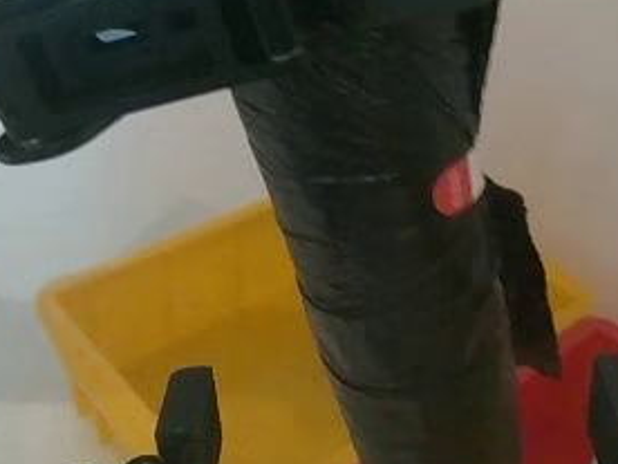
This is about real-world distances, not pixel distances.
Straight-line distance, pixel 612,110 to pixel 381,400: 32.8 centimeters.
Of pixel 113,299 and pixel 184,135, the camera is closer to pixel 113,299.
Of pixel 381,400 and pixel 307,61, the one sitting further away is pixel 381,400.
